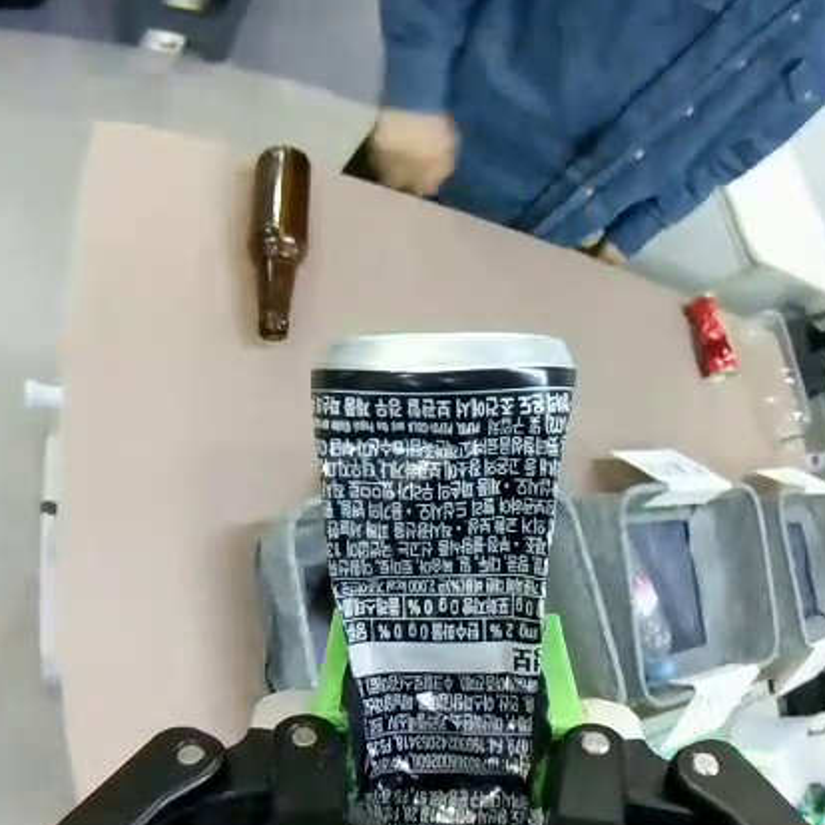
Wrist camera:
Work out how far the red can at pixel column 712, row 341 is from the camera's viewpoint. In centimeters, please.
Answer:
99.9 cm
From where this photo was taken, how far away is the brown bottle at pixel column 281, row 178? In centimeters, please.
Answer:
61.1 cm
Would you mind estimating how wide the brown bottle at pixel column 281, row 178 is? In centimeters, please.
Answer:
4.9 cm
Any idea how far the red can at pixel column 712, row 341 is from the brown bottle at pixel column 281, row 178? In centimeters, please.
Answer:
70.1 cm
